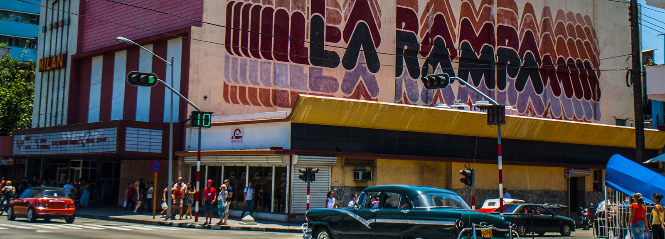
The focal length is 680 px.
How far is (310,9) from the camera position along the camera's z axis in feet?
123

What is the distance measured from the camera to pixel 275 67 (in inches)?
1430

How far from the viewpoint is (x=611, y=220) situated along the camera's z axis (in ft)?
62.8

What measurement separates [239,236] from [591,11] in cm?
3935

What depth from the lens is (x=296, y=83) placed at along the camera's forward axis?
1457 inches

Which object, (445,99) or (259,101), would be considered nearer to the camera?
(259,101)

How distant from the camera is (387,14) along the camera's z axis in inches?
1588

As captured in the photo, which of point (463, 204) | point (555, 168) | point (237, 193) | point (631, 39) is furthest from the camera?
point (555, 168)

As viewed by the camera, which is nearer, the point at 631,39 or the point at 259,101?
the point at 631,39

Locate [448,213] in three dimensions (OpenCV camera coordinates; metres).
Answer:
(2.33, 1.89, 13.73)

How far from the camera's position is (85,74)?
41938 millimetres

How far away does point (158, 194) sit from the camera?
3597 cm

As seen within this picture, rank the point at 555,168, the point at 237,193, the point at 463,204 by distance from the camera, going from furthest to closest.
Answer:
the point at 555,168 > the point at 237,193 > the point at 463,204

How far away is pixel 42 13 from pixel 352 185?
28.0 metres

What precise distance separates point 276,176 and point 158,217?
5.70 metres

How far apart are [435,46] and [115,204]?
21.5 meters

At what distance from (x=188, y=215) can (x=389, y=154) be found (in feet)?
31.2

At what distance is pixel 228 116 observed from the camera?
32.4 meters

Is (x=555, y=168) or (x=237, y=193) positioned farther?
(x=555, y=168)

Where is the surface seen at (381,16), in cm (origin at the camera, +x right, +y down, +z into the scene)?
(286, -606, 4012)

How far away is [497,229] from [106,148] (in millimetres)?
23631

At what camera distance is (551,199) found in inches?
1519

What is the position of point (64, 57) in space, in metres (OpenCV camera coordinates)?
(-16.92, -3.94, 43.25)
